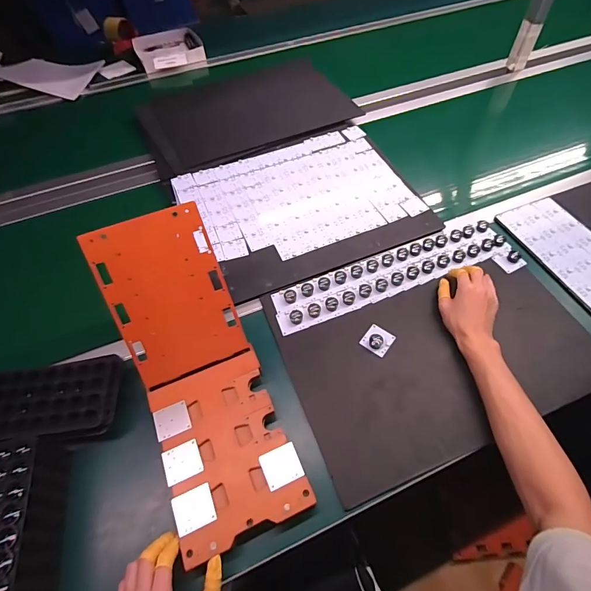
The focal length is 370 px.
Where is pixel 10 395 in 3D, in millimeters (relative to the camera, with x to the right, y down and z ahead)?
(-406, 142, 527)

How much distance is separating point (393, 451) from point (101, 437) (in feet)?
1.32

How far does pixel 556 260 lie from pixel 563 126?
1.50 metres

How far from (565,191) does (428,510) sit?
77.0 centimetres

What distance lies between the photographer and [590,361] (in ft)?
1.87

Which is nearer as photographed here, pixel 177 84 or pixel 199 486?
pixel 199 486

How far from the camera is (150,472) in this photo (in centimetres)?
53.5

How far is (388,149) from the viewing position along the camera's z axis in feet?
4.42

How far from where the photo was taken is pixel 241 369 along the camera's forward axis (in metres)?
0.55

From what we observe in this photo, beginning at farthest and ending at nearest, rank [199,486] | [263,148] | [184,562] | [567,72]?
[567,72] → [263,148] → [199,486] → [184,562]

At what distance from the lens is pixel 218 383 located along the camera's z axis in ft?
1.79

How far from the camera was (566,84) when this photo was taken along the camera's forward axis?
5.240 feet

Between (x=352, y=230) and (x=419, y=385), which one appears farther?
(x=352, y=230)

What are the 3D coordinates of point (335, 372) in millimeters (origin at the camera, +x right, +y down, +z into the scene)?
(64, 121, 580)

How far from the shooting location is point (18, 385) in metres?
0.54

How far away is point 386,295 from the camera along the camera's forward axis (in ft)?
2.17

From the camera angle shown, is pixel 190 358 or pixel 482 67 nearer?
pixel 190 358

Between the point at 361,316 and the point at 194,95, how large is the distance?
2.941ft

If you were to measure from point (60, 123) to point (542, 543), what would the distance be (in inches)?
54.93

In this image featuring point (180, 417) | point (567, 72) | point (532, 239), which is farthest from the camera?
point (567, 72)

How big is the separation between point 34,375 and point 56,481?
0.17m

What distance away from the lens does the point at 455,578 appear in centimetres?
80.0

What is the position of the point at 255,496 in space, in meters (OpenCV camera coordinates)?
(-0.050, 0.253, 0.465)
